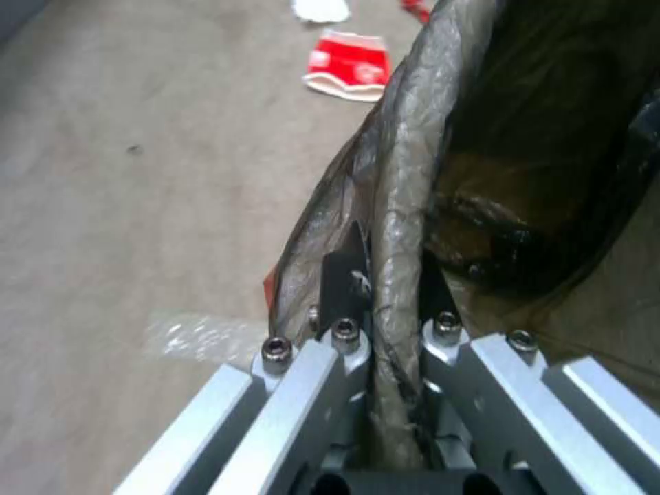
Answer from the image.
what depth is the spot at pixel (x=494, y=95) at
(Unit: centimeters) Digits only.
18.2
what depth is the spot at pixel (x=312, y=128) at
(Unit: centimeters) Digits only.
59.2
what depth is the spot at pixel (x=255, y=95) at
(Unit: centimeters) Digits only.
61.0
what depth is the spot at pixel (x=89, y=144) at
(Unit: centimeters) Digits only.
53.6
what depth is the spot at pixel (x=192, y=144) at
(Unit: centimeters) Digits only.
55.4
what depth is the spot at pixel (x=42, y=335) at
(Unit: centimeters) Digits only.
41.3
